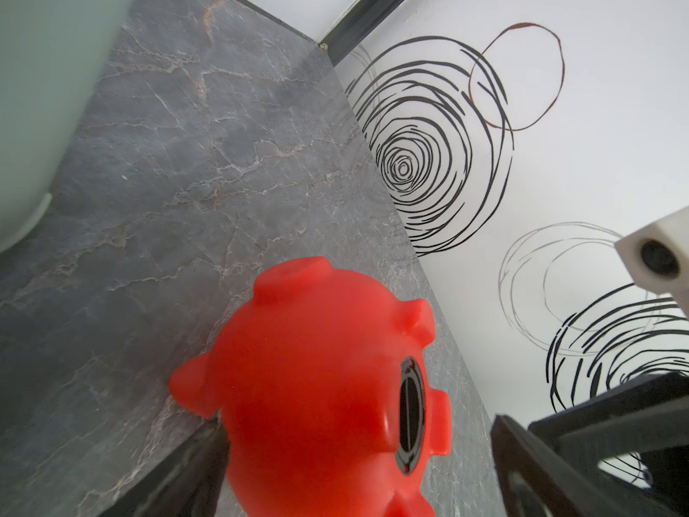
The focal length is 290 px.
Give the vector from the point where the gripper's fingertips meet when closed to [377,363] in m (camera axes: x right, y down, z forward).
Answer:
(0.006, -0.018, 0.001)

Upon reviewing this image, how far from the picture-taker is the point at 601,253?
389 mm

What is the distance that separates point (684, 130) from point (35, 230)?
57.9 cm

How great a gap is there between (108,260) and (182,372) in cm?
6.0

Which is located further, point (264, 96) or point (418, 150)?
point (418, 150)

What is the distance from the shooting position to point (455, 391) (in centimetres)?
40.0

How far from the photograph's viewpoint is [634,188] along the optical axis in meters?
0.36

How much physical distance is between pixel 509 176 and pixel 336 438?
447mm

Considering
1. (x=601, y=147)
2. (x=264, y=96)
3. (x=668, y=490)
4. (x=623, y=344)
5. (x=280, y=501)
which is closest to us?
(x=280, y=501)

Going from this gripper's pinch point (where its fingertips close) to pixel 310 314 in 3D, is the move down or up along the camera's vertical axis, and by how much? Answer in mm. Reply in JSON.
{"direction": "up", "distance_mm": 32}

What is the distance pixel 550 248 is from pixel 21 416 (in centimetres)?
52.9

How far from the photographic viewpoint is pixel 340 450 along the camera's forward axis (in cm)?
8.9

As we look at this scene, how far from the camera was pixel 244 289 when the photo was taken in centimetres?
19.3

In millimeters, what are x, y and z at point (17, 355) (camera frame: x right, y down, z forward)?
(-119, 33, 111)

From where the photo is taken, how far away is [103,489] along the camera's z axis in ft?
0.38

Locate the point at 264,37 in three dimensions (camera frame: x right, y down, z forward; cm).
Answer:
(-8.5, -22.1, 31.6)

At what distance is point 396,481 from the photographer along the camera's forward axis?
0.347ft

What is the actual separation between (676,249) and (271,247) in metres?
0.23

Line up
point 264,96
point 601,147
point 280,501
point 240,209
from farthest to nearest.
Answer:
point 601,147 > point 264,96 > point 240,209 > point 280,501

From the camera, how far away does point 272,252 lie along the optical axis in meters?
0.22

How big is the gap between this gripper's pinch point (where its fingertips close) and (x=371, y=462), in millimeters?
12

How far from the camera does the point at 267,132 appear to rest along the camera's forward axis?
0.27 m

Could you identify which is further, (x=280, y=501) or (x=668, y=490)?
(x=668, y=490)

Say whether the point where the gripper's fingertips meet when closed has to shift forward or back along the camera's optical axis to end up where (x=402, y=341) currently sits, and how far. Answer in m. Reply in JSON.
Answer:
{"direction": "forward", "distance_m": 0.029}

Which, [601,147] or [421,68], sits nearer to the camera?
[601,147]

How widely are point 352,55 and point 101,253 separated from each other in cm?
48.5

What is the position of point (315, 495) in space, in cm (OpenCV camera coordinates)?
(-0.9, 6.9, 9.0)
